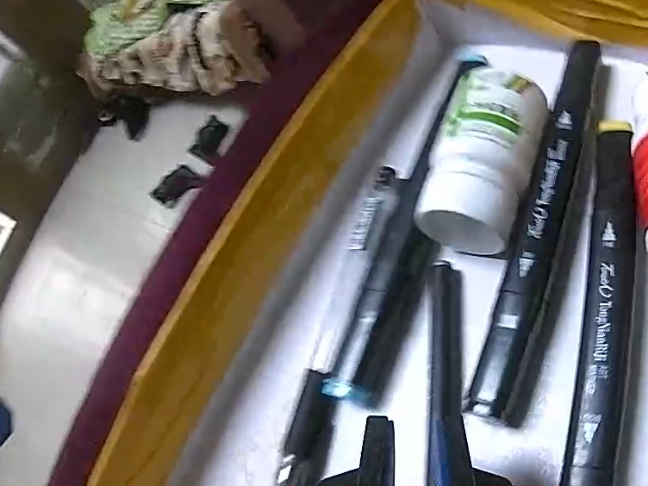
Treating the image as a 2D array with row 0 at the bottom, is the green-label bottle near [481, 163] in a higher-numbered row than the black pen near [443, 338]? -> yes
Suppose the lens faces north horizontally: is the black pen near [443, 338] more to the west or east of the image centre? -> east
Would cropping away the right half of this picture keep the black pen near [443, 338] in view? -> no
